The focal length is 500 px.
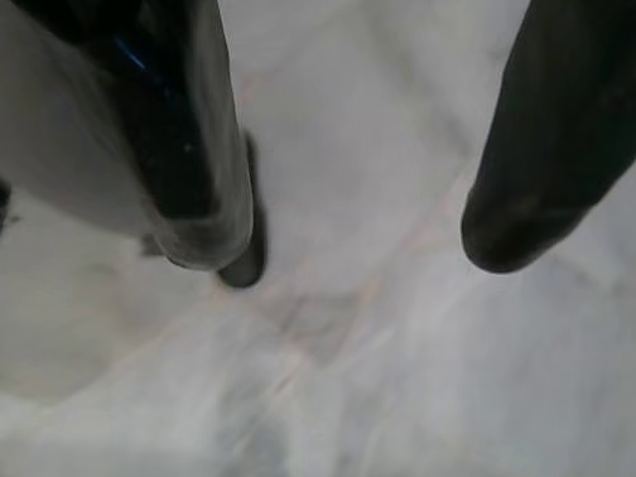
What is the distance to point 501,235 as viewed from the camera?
0.09 meters

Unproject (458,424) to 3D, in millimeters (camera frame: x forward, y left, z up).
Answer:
(590, -170, -226)

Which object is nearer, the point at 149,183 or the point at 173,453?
the point at 149,183

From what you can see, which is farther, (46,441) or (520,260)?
(46,441)

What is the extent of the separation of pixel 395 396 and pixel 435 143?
12.65 inches

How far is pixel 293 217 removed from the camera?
0.61 meters

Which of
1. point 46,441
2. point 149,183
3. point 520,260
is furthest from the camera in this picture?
point 46,441

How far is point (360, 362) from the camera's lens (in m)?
0.59

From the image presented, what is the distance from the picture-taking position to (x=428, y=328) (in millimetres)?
605

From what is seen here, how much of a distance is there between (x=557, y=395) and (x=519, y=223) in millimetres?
617

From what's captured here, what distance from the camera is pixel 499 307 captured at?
2.021ft

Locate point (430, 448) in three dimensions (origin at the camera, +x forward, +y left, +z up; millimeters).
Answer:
(583, -135, -253)

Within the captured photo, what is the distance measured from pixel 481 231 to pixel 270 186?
0.54 metres

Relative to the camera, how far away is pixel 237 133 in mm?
94

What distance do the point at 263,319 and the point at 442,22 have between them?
1.487ft

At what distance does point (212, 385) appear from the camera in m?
0.58

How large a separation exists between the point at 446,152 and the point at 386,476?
1.331 feet

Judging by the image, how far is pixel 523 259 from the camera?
3.51 inches

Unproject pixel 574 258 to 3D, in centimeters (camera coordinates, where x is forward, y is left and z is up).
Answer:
(63.4, -33.0, -2.6)

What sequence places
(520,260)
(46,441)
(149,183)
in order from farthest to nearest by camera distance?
1. (46,441)
2. (520,260)
3. (149,183)

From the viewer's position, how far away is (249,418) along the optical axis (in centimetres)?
57.4

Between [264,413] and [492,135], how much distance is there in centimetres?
54.2
